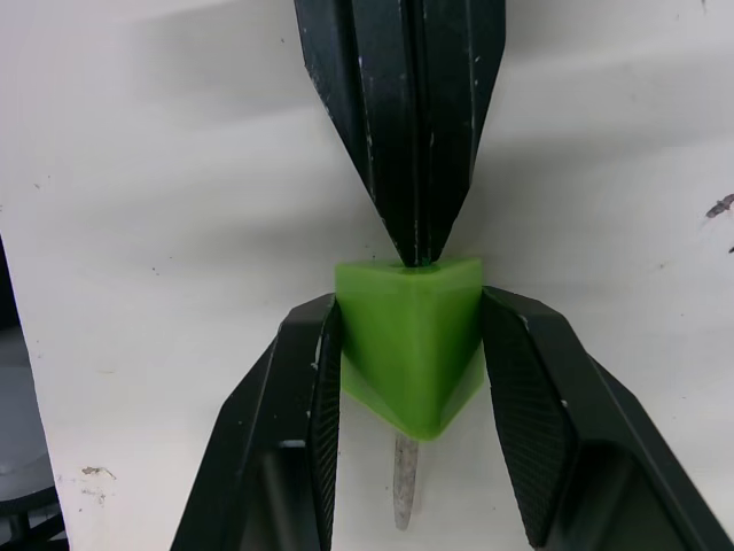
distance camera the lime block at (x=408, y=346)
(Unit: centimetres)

I'd say 7.9 cm.

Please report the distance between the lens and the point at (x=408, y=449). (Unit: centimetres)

Depth: 10.0 cm.

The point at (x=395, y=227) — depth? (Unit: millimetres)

83 mm from the camera.

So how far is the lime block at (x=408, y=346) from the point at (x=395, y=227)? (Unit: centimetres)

Close to 2.2 cm.

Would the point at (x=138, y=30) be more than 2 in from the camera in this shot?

yep

